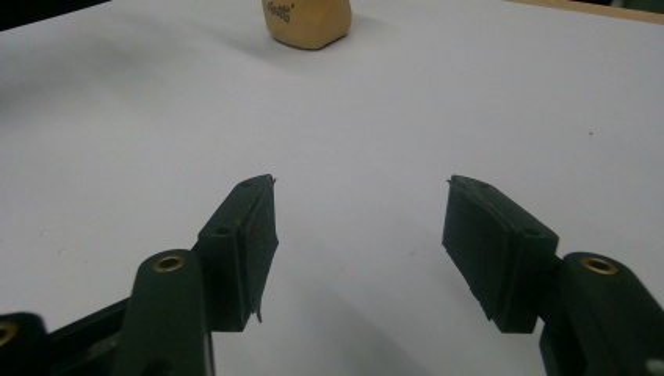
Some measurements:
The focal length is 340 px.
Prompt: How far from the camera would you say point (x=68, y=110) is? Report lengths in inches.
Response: 10.6 inches

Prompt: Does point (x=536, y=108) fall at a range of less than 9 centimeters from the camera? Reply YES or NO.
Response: NO

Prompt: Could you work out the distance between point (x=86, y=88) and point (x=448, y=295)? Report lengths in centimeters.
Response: 32.9 centimeters

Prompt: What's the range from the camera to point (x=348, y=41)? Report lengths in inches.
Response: 12.5 inches

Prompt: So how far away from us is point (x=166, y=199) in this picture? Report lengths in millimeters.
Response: 192 millimeters

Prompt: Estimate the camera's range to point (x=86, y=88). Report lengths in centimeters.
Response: 29.3 centimeters

